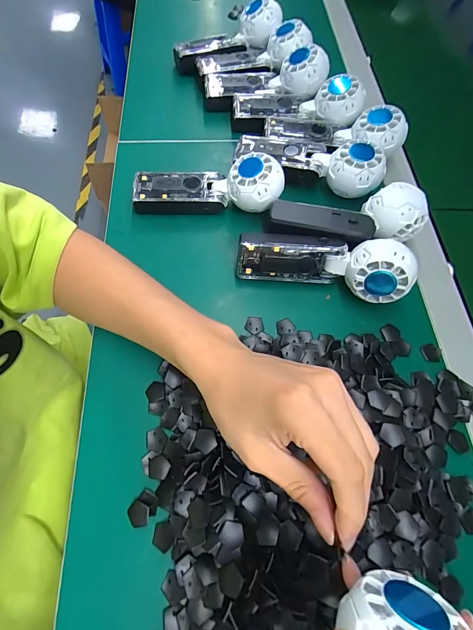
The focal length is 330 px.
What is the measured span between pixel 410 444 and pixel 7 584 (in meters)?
0.397

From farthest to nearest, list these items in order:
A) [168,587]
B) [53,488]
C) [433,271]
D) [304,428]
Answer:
[53,488] → [433,271] → [168,587] → [304,428]

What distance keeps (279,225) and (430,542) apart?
29.6 cm

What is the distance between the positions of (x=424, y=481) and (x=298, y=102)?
0.444 meters

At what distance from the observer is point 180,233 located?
372 millimetres

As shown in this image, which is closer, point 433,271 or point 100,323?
point 100,323

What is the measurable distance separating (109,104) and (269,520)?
117.6cm

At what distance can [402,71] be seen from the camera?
0.763 metres

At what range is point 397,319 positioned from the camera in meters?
0.355

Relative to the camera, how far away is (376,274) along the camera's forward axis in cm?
31.6

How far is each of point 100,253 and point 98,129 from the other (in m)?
1.367

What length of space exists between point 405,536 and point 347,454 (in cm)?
15.0

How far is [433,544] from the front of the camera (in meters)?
0.288

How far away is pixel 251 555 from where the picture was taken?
0.259 meters

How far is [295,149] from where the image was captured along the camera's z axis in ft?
1.231

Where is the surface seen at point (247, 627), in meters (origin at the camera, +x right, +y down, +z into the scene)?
(0.006, 0.218, 0.255)

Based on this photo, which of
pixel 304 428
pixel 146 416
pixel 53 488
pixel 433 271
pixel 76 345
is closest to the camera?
pixel 304 428

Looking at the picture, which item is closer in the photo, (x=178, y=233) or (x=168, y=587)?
(x=168, y=587)

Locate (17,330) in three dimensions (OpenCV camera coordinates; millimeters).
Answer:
(-213, 14, 302)

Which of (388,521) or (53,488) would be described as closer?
(388,521)

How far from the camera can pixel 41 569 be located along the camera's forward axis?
0.366 metres

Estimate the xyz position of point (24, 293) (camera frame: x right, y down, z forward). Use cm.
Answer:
(-19.6, -2.1, 28.5)

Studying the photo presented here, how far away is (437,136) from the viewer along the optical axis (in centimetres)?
99.9
